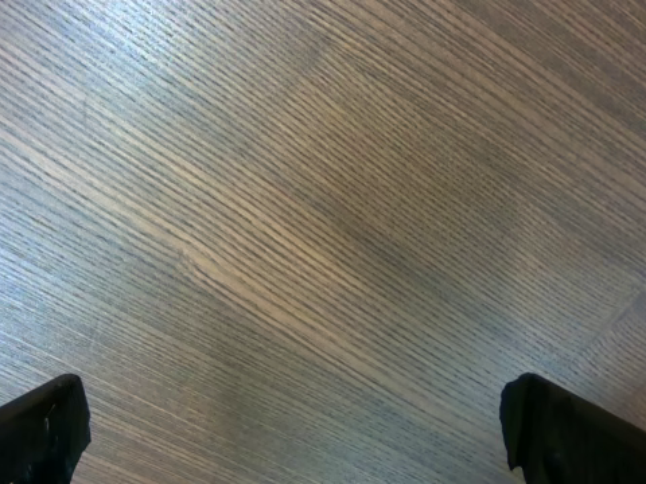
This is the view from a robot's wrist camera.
Query: What's the depth of point (x=24, y=26) in this frame?
Result: 5.6 inches
Query: Tell me the distance between the camera and point (x=361, y=229).
Result: 6.7 inches
Query: Depth of point (x=209, y=291) from the viewer?
Result: 6.7 inches
Query: point (x=90, y=369) vs point (x=569, y=410), which is further away
Result: Point (x=90, y=369)
Query: Please report the distance between the lens and point (x=330, y=137).
Result: 6.4 inches
Query: What distance separates point (x=199, y=265) from the camera?
Result: 6.6 inches
